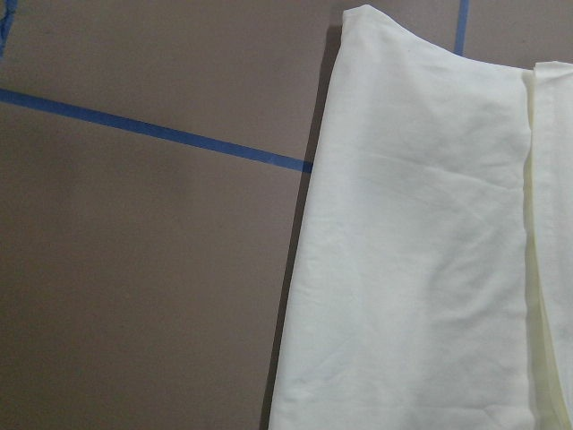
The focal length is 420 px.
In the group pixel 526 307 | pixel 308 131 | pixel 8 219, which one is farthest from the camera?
pixel 526 307

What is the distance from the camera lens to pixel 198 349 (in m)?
0.34

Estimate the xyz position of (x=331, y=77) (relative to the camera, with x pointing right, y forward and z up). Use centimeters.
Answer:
(4.1, 37.8, 12.7)

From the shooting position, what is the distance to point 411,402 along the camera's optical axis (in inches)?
14.34

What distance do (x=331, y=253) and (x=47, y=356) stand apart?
236mm

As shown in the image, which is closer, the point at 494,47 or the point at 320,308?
the point at 320,308

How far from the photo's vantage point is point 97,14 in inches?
13.56

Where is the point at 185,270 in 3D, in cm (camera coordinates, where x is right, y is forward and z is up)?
(-8.2, 33.9, -4.4)

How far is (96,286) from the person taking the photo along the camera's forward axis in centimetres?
32.5

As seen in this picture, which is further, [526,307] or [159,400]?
[526,307]

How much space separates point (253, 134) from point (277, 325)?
0.17 metres

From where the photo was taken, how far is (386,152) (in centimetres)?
38.2

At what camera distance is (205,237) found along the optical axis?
345 millimetres

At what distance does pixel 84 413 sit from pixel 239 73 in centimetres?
30.1

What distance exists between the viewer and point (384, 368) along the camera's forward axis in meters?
0.36

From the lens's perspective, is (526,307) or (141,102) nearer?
(141,102)

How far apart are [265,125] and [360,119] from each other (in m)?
0.09

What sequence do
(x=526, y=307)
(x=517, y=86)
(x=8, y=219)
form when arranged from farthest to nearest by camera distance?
(x=517, y=86)
(x=526, y=307)
(x=8, y=219)

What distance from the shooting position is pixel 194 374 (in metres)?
0.33

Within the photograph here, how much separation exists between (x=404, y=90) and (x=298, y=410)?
11.89 inches

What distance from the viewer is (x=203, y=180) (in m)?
0.35

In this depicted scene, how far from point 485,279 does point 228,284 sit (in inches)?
9.44

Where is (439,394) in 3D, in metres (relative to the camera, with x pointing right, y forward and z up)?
(0.136, 0.371, -0.158)
